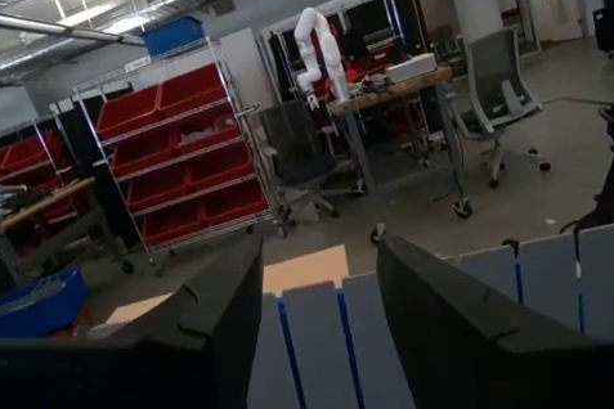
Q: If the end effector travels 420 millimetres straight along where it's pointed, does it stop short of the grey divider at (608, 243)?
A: no
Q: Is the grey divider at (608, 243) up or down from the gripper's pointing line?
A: down
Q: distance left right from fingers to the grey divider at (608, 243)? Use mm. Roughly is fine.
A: 234 millimetres right
